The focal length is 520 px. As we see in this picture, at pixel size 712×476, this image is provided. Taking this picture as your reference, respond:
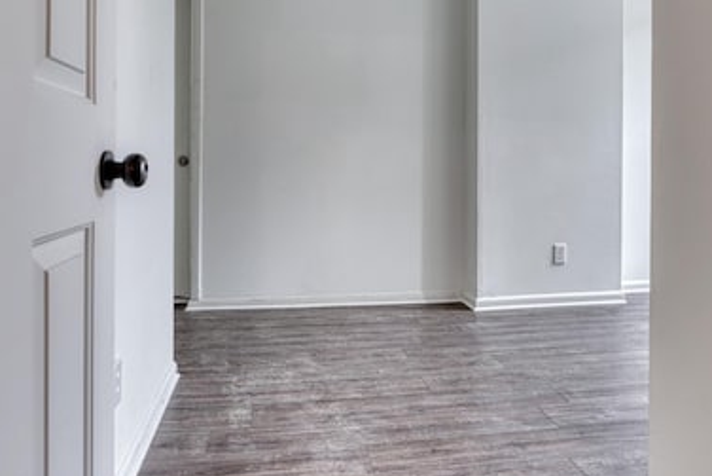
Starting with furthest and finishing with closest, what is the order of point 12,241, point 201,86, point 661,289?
point 201,86 > point 661,289 > point 12,241

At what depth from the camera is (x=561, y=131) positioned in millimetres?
3261

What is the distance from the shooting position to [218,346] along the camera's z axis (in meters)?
2.68

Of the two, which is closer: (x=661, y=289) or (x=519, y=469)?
(x=661, y=289)

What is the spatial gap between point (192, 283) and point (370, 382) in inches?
56.6

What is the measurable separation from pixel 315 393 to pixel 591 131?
238 centimetres

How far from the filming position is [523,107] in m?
3.20

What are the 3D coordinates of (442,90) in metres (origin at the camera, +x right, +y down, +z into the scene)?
(0.56, -0.97, 3.31)

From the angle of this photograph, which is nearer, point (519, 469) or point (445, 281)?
point (519, 469)

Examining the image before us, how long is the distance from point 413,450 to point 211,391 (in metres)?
0.87

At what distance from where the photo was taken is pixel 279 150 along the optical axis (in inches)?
126

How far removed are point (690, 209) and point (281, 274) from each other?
8.64 ft

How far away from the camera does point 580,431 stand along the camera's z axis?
190cm

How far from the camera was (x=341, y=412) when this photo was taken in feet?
6.57

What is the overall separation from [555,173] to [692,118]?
100 inches

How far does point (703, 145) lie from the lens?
837mm

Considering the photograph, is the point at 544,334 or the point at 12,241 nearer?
the point at 12,241

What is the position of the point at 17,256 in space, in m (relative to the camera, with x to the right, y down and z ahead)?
(-0.37, 0.02, 0.57)

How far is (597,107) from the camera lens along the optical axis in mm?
3272

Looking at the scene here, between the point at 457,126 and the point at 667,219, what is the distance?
2.53m

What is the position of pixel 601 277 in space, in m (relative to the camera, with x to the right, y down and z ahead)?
(1.56, 0.23, 3.41)

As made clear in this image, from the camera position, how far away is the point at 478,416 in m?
2.00

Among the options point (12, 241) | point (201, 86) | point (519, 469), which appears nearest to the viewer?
point (12, 241)
